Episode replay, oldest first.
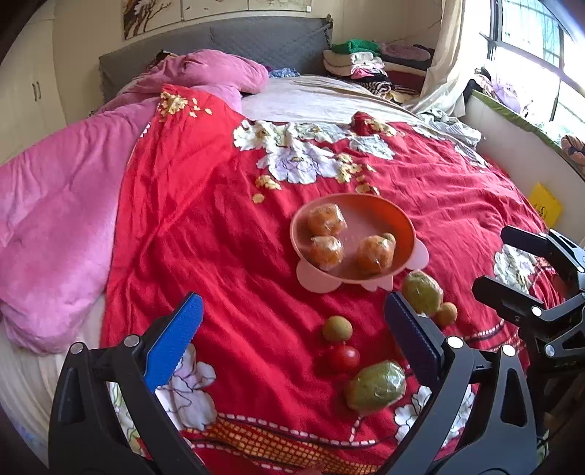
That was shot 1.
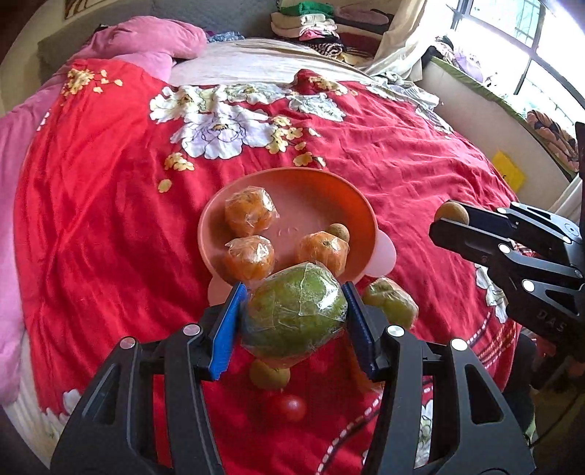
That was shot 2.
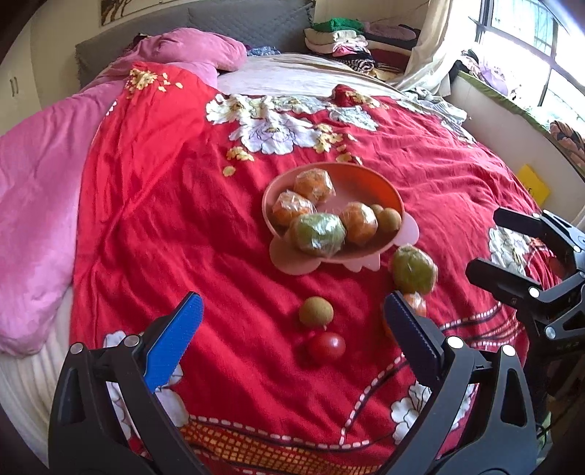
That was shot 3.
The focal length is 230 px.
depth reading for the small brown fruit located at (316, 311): 16 cm
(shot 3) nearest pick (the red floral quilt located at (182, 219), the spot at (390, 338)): The spot at (390, 338)
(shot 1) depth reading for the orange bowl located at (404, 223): 27 cm
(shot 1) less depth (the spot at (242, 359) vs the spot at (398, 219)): The spot at (242, 359)
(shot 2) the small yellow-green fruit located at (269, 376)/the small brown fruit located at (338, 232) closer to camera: The small yellow-green fruit
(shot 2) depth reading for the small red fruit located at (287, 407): 11 cm
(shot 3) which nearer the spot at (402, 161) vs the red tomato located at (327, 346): The red tomato located at (327, 346)
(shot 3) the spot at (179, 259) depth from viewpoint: 20 cm
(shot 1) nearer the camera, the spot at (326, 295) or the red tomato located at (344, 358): The red tomato located at (344, 358)
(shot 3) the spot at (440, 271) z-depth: 20 cm
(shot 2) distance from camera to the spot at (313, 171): 22 cm
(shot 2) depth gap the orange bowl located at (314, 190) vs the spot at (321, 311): 14 cm
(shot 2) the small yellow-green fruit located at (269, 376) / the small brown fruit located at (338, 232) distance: 13 cm
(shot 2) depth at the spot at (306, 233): 21 cm
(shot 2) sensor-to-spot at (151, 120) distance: 29 cm
